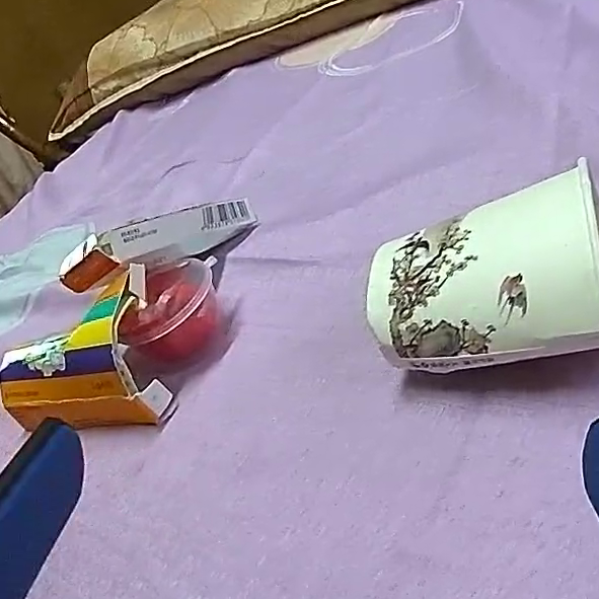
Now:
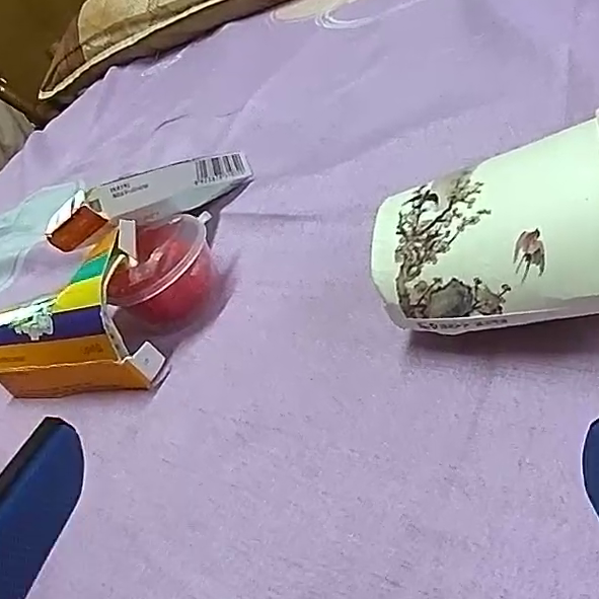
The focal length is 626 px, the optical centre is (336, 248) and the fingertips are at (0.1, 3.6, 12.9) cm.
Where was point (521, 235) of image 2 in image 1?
[505, 279]
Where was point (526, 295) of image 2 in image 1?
[510, 335]
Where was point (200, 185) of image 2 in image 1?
[206, 231]
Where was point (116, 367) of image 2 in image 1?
[125, 403]
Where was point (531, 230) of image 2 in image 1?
[514, 274]
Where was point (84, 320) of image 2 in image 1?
[95, 358]
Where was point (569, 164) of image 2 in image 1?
[551, 212]
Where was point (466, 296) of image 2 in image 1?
[454, 337]
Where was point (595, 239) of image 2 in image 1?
[574, 282]
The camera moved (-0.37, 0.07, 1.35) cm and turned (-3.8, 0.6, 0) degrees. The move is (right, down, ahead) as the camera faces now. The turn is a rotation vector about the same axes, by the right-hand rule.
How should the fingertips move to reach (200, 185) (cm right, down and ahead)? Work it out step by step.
Match in image 1: (206, 231)
Lens distortion: small
Corrected for the turn = (206, 231) rotated by (3.8, -0.6, 0) degrees = (199, 189)
Parallax in y = 189 - 185 = 4 px, too small to triangulate
Estimated depth ≈ 31.4 cm
Right of the camera ≈ -7.0 cm
Down from the camera ≈ -3.2 cm
Offset = (right, down, depth) - fingertips = (-7.0, -3.2, 31.4) - (0.1, 3.6, 12.9) = (-7.1, -6.8, 18.5) cm
Would the fingertips close on that exact spot? no
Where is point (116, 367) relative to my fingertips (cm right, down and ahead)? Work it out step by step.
Match in image 1: (125, 403)
Lens distortion: too large to triangulate
Estimated depth ≈ 24.4 cm
Right of the camera ≈ -9.1 cm
Down from the camera ≈ 4.9 cm
Offset = (right, down, depth) - fingertips = (-9.1, 4.9, 24.4) - (0.1, 3.6, 12.9) = (-9.2, 1.3, 11.5) cm
Would the fingertips close on that exact spot? no
